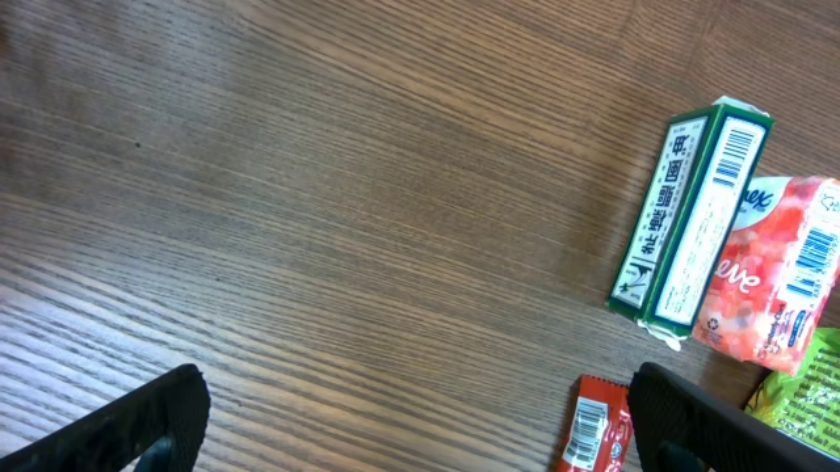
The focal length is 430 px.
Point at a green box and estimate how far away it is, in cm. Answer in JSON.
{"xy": [715, 135], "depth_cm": 16.7}
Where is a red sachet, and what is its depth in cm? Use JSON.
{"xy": [601, 426], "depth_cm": 20.4}
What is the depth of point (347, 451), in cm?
20.2
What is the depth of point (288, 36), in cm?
18.0
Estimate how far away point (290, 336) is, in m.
0.193
